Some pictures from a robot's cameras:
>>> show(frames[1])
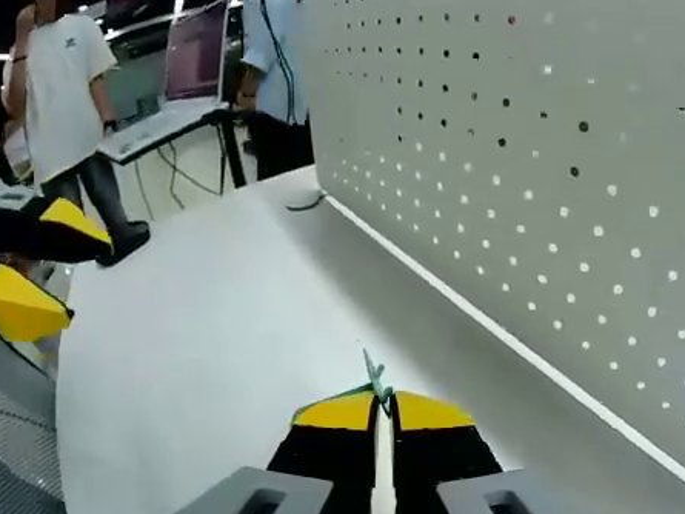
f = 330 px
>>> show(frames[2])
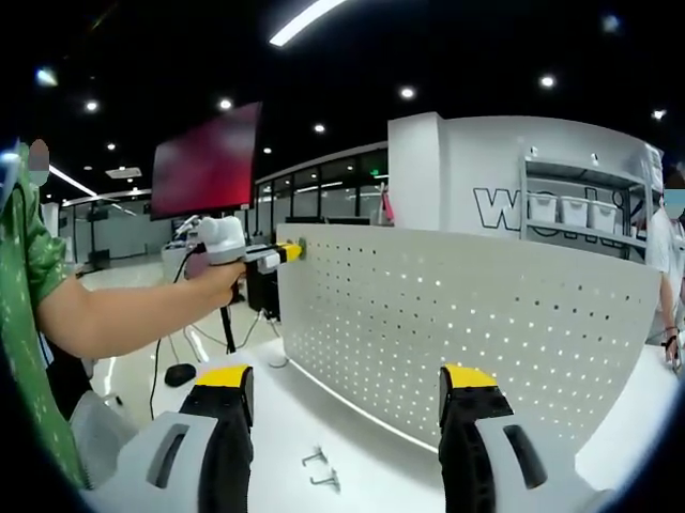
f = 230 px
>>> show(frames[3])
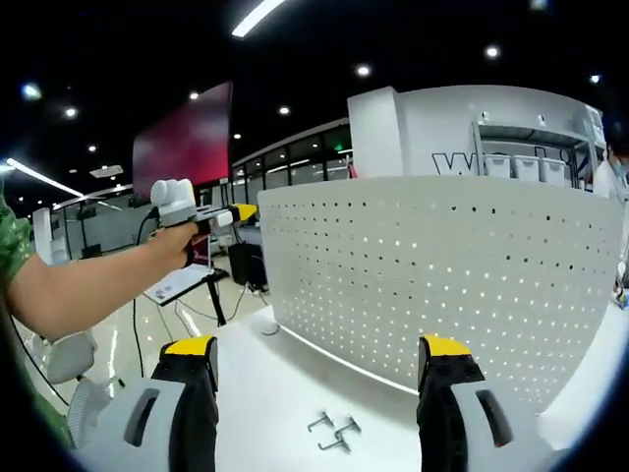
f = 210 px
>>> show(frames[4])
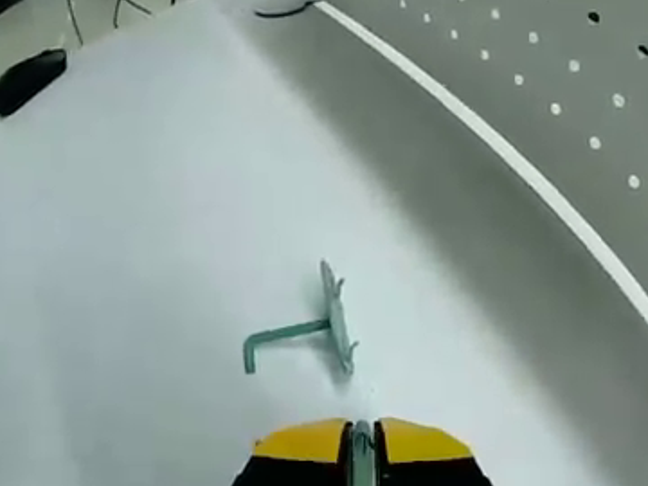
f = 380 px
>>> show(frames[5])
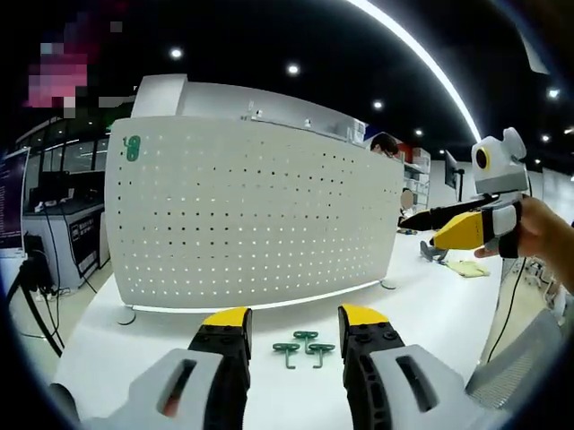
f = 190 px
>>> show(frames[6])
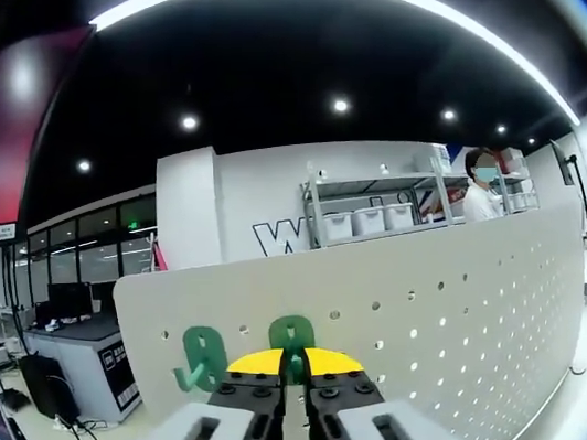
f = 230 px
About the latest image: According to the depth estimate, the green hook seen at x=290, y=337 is 11.7 cm from the camera.
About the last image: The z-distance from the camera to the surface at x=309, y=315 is 12.1 cm.
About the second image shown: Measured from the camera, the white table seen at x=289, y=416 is 37.2 cm away.
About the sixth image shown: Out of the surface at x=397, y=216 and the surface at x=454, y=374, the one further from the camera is the surface at x=397, y=216.
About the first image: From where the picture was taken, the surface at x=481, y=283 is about 24.1 cm away.
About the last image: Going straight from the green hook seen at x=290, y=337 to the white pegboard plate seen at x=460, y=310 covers 12.4 cm.
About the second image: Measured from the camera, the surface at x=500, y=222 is 210.0 cm away.
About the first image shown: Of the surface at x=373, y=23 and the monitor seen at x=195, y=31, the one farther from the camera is the monitor seen at x=195, y=31.
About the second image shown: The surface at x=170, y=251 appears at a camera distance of 311.1 cm.
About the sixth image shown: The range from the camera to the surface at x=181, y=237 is 226.0 cm.
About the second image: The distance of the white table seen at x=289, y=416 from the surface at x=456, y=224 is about 268.6 cm.
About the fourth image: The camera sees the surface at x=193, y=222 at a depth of 18.3 cm.
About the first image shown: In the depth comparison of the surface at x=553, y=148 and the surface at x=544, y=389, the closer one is the surface at x=553, y=148.
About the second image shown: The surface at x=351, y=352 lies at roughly 39.2 cm from the camera.
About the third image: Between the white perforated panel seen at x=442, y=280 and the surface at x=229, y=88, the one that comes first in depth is the white perforated panel seen at x=442, y=280.
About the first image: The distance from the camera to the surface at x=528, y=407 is 18.6 cm.
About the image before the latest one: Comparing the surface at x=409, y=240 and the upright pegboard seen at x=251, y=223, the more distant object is the surface at x=409, y=240.
